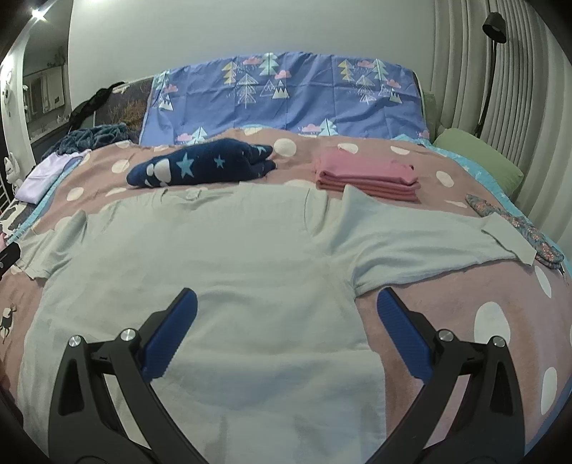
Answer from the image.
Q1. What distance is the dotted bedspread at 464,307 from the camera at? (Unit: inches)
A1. Somewhere near 7.0 in.

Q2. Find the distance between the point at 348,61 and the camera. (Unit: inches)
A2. Roughly 34.9 in from the viewpoint.

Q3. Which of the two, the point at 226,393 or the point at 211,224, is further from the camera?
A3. The point at 211,224 is deeper.

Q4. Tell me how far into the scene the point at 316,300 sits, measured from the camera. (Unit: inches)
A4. Close to 8.0 in.

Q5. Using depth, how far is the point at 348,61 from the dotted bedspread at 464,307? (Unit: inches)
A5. Approximately 47.2 in.

